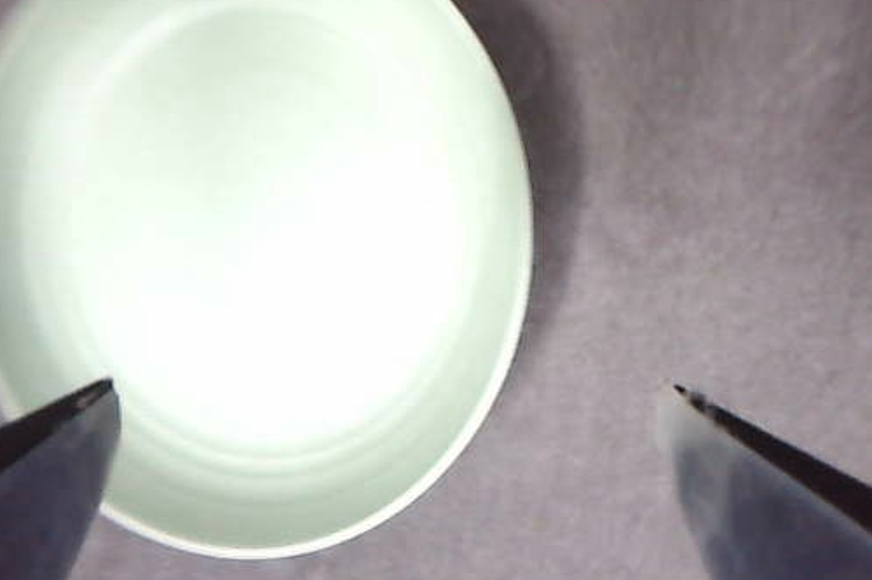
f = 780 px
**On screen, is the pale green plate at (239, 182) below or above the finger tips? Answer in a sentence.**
The pale green plate at (239, 182) appears above the finger tips in the photo.

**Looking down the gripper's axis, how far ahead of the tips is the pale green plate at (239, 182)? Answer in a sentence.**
Along the tool axis, the pale green plate sits beyond the tool tip by 137 mm.

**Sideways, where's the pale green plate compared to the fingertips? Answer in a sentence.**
To be in line with the pale green plate, the fingertips should slide 55 mm to the left.

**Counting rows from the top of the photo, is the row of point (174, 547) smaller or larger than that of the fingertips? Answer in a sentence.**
The row number is larger for point (174, 547).

